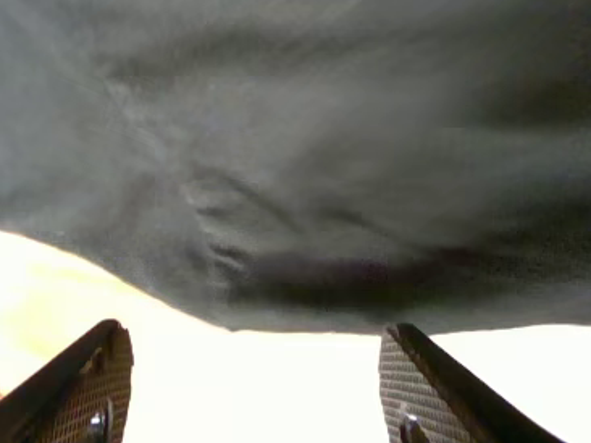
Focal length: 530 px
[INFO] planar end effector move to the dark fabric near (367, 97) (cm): right by 2.9, up by 3.0
